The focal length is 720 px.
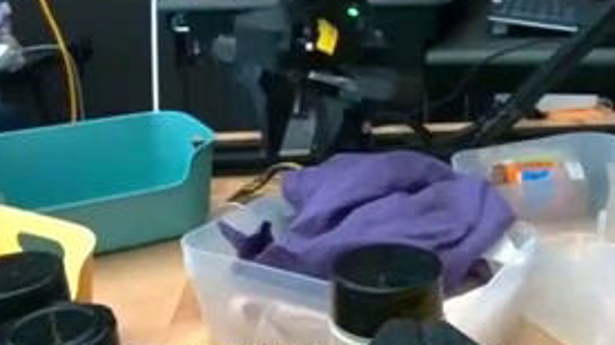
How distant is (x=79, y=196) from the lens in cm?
68.2

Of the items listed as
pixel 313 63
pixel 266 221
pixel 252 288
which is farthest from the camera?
pixel 313 63

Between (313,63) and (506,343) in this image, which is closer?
(506,343)

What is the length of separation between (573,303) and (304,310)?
0.529 feet

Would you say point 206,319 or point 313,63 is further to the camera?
point 313,63

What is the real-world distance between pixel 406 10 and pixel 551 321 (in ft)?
2.144

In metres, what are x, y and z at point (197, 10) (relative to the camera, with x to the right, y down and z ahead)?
(-0.167, -0.245, 1.128)

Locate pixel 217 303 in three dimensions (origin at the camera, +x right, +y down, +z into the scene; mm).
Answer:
(-53, 78, 425)

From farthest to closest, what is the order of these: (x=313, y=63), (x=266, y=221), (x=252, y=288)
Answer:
(x=313, y=63) > (x=266, y=221) > (x=252, y=288)

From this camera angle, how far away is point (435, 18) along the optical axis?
1.014 metres

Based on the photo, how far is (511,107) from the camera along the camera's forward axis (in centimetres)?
73.0

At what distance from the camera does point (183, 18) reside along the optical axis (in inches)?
45.34

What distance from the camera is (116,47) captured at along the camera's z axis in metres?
2.682

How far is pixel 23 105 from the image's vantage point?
2227 mm

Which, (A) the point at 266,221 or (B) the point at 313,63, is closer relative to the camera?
(A) the point at 266,221

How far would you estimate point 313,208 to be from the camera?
456mm

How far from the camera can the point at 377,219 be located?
43.0 centimetres

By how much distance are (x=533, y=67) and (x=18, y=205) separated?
665 mm

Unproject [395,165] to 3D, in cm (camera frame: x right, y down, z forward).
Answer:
(5.9, -0.4, 48.0)

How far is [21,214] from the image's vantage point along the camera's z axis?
456 millimetres

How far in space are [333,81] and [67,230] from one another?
0.232 metres

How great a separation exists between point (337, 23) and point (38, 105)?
6.495 ft

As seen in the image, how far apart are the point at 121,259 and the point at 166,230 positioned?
0.145 feet
